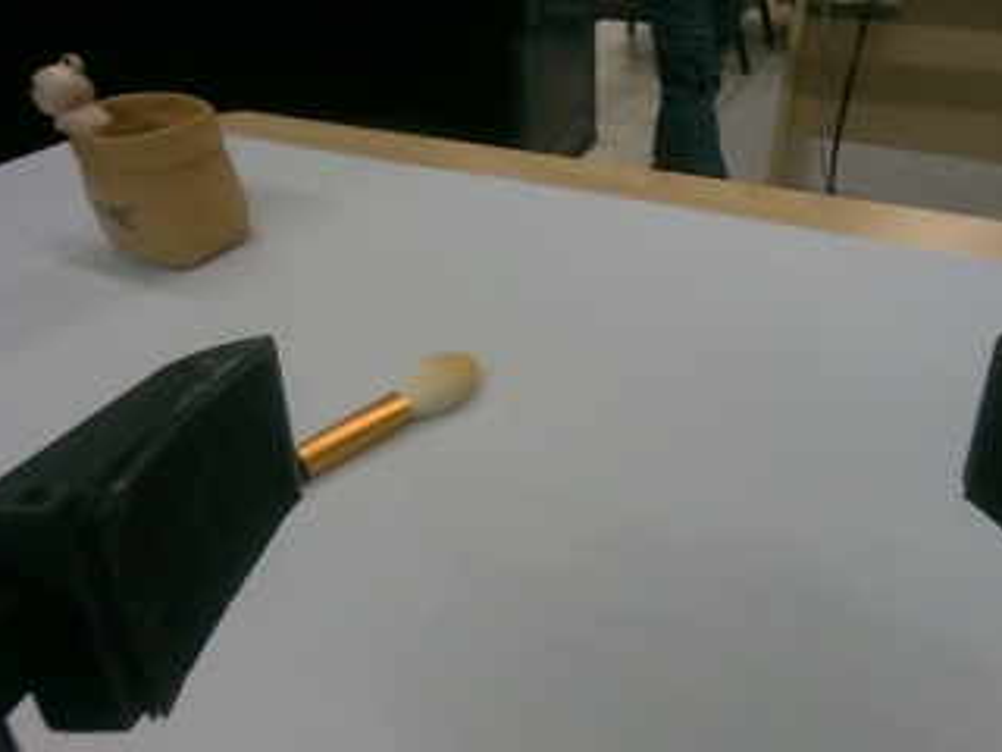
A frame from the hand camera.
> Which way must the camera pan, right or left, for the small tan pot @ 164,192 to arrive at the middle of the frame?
Left.
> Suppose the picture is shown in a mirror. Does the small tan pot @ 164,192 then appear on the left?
No.
